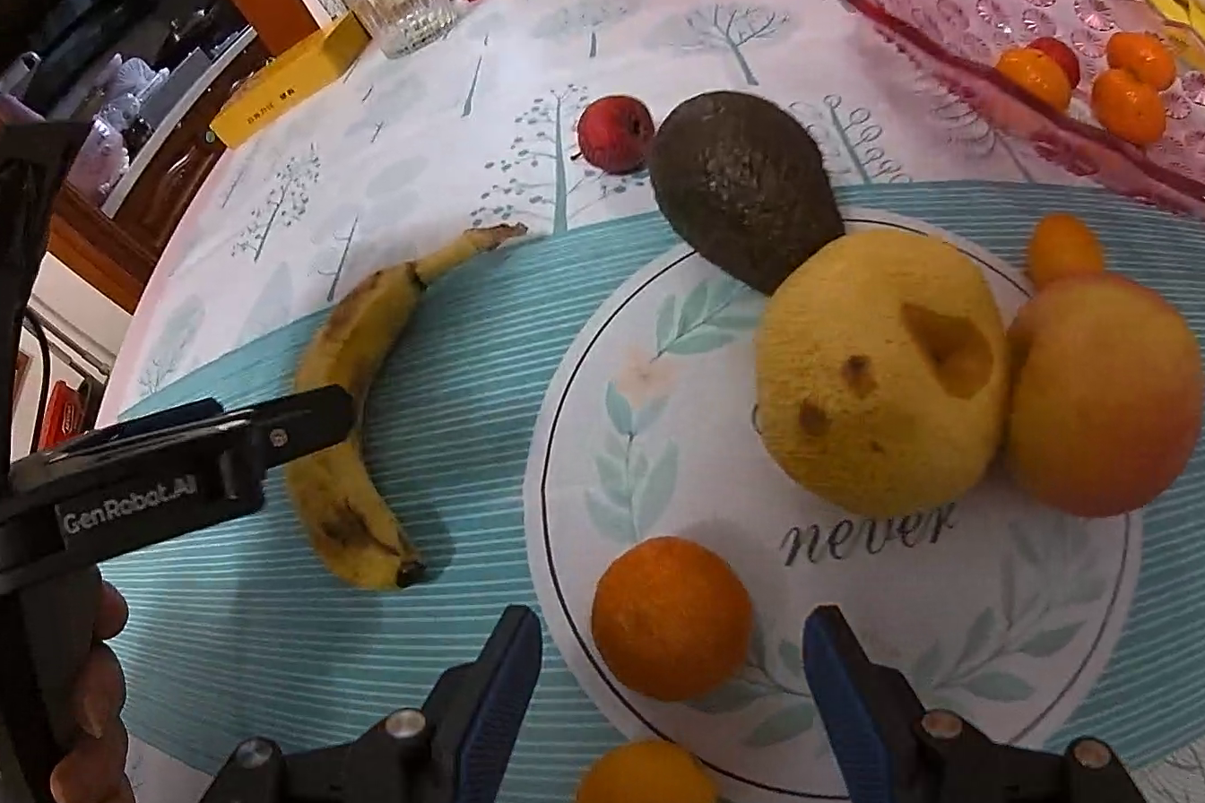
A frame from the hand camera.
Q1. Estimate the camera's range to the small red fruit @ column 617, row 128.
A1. 8 inches

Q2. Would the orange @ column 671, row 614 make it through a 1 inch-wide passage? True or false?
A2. false

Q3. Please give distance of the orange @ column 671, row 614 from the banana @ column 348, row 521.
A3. 4 inches

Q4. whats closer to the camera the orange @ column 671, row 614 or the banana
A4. the orange

